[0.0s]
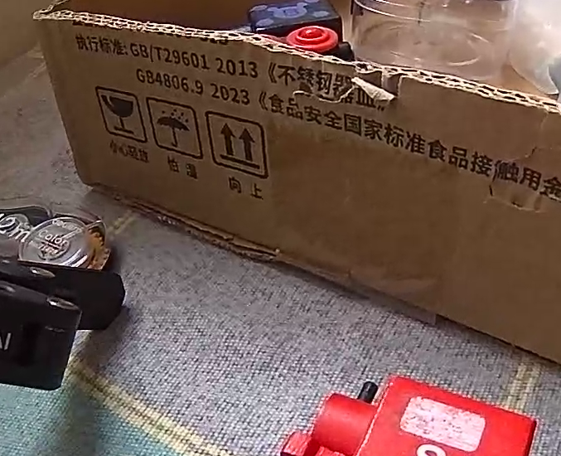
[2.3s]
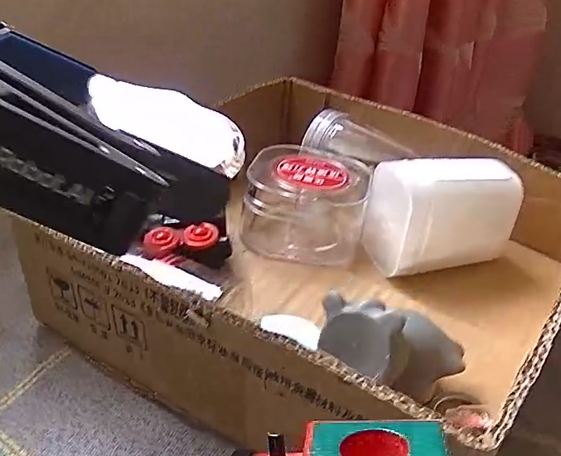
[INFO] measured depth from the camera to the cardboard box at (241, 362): 0.236 metres
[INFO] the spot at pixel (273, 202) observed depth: 0.357 metres
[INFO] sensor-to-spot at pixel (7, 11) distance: 0.423 metres
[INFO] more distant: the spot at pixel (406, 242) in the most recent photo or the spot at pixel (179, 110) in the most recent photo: the spot at pixel (406, 242) in the most recent photo
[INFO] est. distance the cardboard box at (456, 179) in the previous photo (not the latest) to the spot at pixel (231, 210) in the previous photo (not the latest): 0.081 metres
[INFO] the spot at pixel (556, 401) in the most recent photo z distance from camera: 0.302 metres
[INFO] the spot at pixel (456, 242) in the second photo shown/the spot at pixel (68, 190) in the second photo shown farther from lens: the spot at pixel (456, 242) in the second photo shown
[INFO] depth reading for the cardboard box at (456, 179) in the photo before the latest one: 0.144 metres
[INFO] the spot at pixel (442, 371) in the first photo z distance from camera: 0.169 metres
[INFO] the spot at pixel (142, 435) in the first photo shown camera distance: 0.160 metres
